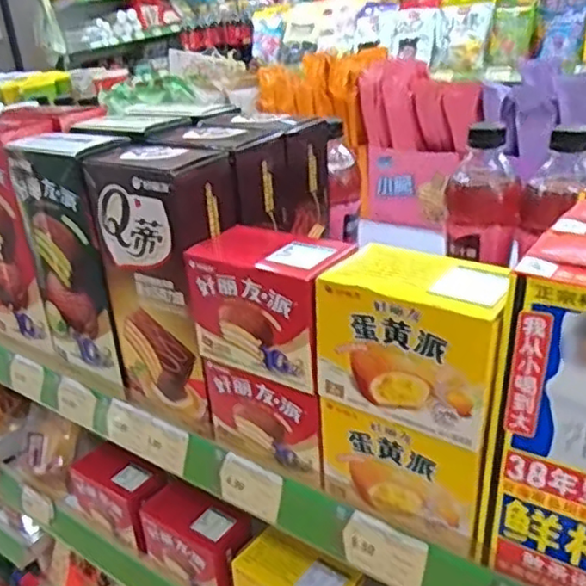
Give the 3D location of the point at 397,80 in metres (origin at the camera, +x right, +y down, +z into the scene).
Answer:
(0.126, -0.264, 0.840)

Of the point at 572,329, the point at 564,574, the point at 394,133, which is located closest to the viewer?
the point at 572,329

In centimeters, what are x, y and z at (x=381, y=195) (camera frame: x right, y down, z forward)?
(12.3, -13.8, 95.3)

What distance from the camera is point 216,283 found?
1.471 ft

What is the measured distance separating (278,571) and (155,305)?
285mm

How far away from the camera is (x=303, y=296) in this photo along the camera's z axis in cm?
41.1

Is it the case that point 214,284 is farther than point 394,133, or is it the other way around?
point 394,133

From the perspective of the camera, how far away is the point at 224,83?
3.422 feet

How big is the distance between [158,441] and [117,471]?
198mm

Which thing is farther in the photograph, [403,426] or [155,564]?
[155,564]

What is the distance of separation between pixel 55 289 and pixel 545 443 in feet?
1.45

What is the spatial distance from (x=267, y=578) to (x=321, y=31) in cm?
226.7

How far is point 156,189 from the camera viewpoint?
17.87 inches

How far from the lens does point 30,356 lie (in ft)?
2.21

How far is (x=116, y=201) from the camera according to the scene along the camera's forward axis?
48.8 cm

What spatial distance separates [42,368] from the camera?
0.65 metres

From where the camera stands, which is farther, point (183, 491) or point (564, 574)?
point (183, 491)

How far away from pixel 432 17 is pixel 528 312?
6.832ft

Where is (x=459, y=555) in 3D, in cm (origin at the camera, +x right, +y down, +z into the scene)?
(10.3, 16.7, 42.0)

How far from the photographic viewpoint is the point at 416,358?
0.38 meters

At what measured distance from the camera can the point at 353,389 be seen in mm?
416

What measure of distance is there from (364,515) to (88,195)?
31.8 cm

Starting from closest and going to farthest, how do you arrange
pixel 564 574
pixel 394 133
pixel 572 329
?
pixel 572 329, pixel 564 574, pixel 394 133
